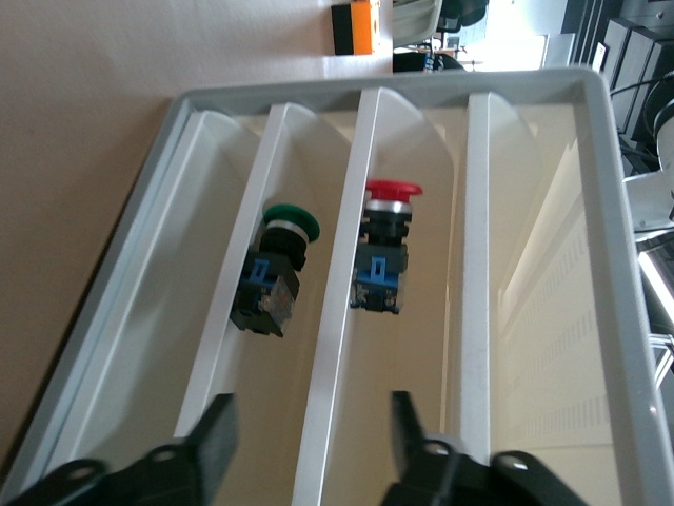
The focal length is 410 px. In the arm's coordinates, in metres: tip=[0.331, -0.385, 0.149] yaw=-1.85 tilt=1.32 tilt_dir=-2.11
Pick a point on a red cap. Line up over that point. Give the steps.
Red cap: pixel (384, 189)
Going straight down, the gripper lands at: (14, 359)
Error right in the image ≈ 0.109 m
Error up in the image ≈ 0.071 m
Image right, in the arm's axes = (cos(yaw), sin(yaw)) = (cos(-1.85), sin(-1.85)) = (-0.276, -0.961)
Image up, in the arm's axes = (-sin(yaw), cos(yaw)) = (0.961, -0.276)
Move = error right × image right + error up × image up = 0.109 × (-0.276, -0.961) + 0.071 × (0.961, -0.276) = (0.038, -0.124) m
Goal = tip + move = (0.331, -0.385) + (0.038, -0.124) = (0.369, -0.509) m
Length of the move = √(0.038² + (-0.124)²) = 0.130 m
Already lined up (within 0.02 m)? 0.130 ≥ 0.02, so no
